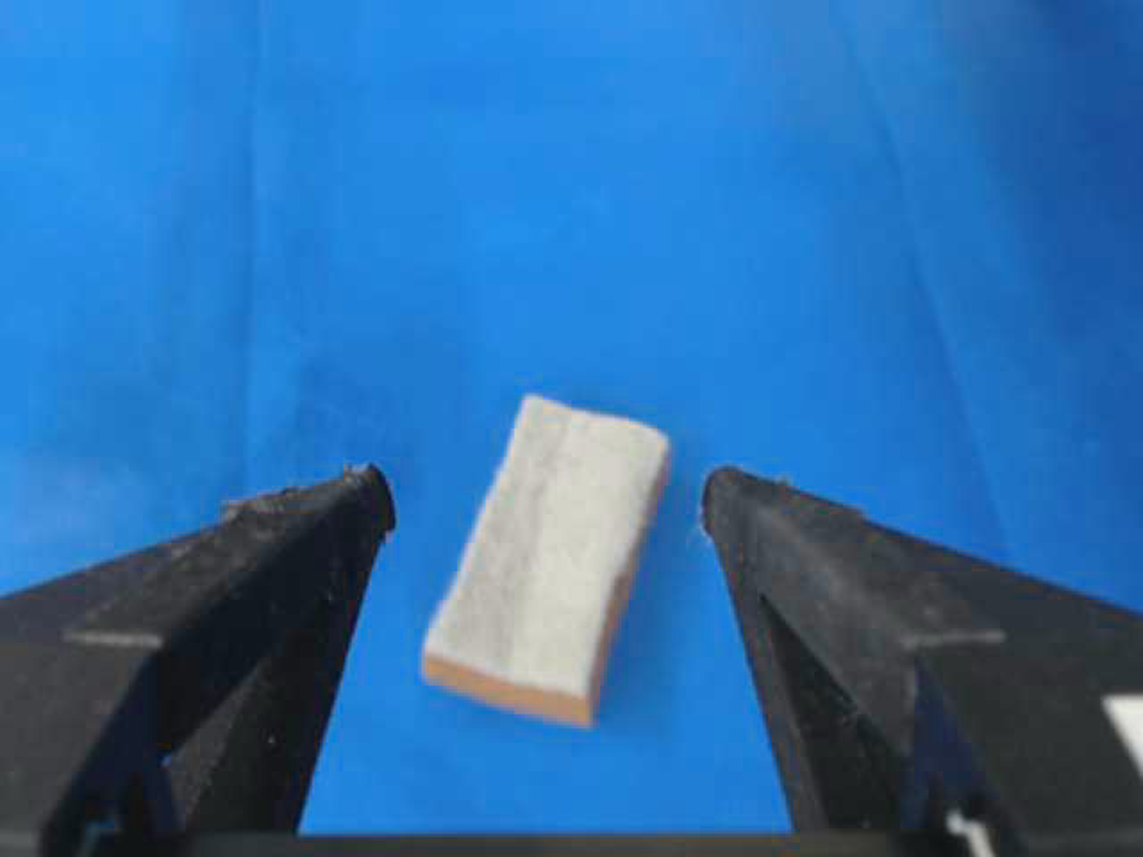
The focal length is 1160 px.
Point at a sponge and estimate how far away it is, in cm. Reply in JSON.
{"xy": [550, 556], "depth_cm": 39.5}
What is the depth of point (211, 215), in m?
0.511
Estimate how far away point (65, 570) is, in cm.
42.1
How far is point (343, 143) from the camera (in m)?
0.533
